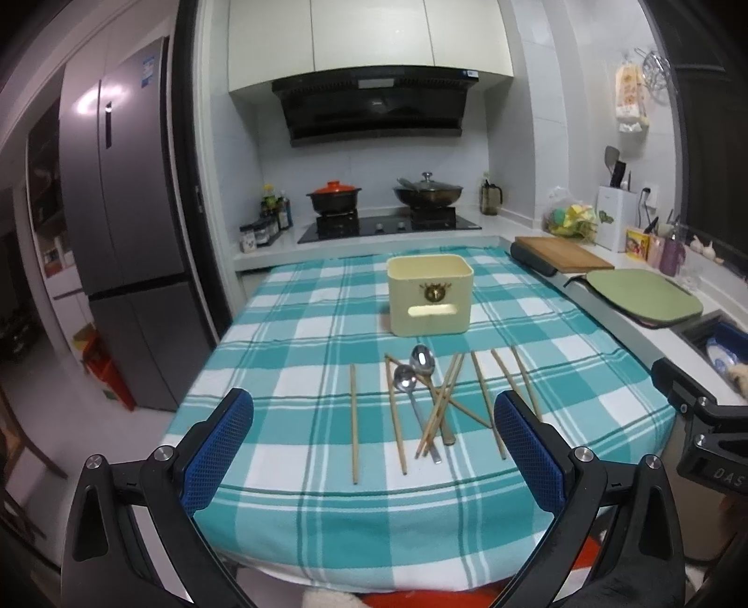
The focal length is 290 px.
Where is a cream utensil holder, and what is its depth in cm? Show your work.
Location: (429, 288)
Opposite edges: (389, 297), (471, 292)
Apparent size = √((471 − 389)² + (297 − 292)²) = 82 px
Physical size ≈ 15.5 cm
Depth = focal length × physical size / apparent size = 290 × 15.5 / 82 = 54.8 cm
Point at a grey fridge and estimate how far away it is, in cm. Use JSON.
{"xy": [139, 279], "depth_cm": 95.7}
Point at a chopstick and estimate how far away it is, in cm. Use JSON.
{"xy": [481, 380], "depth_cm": 42.4}
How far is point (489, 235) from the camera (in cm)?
100.9
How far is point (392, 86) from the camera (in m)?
1.027
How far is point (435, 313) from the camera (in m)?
0.536
